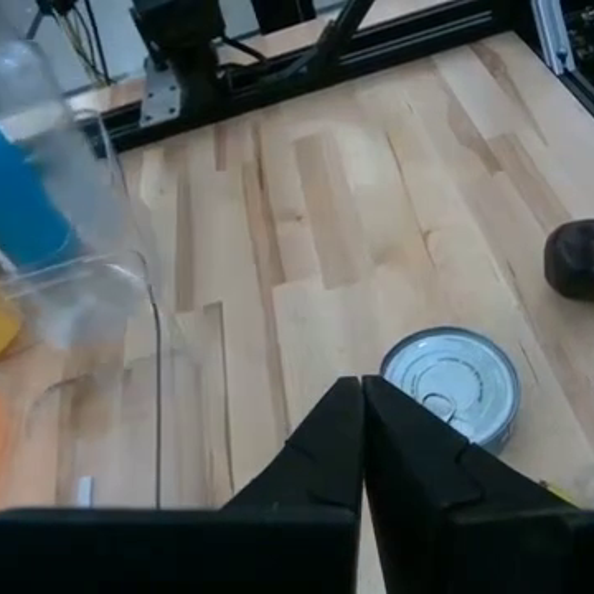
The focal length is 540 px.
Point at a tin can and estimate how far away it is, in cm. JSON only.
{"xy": [449, 368], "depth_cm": 33.3}
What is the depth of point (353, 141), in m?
0.55
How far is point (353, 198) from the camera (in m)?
0.49
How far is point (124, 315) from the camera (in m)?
0.47
